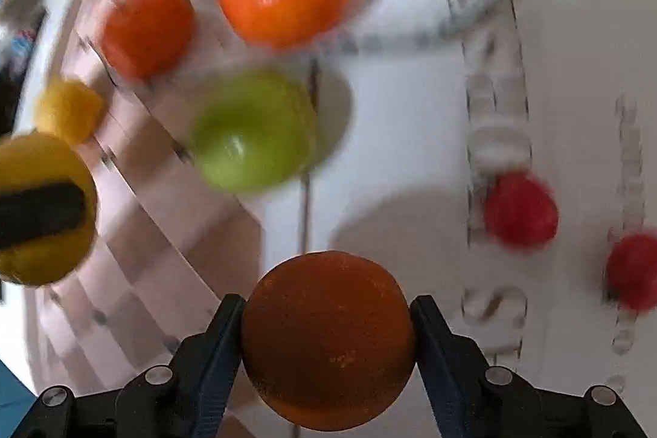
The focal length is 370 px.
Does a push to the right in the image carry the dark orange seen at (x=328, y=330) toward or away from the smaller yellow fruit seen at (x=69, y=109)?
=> away from
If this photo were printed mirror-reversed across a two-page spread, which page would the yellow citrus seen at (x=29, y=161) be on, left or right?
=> right
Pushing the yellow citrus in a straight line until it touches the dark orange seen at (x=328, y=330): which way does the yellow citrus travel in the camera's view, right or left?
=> right
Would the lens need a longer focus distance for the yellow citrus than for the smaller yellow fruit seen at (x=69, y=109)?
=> no
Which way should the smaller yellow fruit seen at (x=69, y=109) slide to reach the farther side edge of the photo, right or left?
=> right
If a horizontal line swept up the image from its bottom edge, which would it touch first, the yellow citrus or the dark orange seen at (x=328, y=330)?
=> the dark orange
